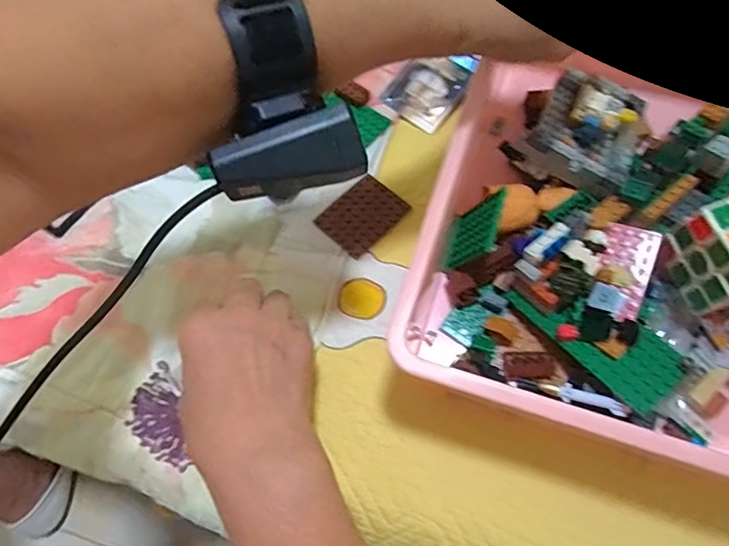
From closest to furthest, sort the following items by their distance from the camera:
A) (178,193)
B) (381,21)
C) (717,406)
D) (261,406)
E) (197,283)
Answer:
1. (381,21)
2. (261,406)
3. (717,406)
4. (197,283)
5. (178,193)

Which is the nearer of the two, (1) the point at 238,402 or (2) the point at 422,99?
(1) the point at 238,402

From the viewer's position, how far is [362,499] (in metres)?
0.35

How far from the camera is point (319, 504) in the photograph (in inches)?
10.24

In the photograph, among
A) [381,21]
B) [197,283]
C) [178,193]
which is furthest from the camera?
[178,193]

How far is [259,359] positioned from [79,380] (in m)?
0.16

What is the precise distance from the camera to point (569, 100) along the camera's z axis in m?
0.40

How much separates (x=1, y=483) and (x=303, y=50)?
0.70m

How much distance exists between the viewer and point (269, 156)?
9.80 inches

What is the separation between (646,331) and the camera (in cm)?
35.0

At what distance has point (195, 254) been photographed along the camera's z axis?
413mm

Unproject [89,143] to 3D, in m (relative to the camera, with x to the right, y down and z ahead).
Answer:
(-0.112, -0.053, 0.223)

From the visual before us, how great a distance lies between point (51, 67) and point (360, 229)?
0.25 m

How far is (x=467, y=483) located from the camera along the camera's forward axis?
13.66 inches

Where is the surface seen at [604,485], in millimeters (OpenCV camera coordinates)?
(150, 133, 342)

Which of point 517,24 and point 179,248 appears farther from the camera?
point 179,248

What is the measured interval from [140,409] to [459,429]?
213mm

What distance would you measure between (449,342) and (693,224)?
168mm

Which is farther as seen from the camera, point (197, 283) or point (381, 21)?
point (197, 283)

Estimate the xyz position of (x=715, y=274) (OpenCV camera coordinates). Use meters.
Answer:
(0.211, 0.001, 0.330)

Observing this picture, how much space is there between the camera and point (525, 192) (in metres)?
0.39

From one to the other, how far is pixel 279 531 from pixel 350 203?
25.0cm

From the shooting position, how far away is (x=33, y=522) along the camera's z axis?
2.388 ft
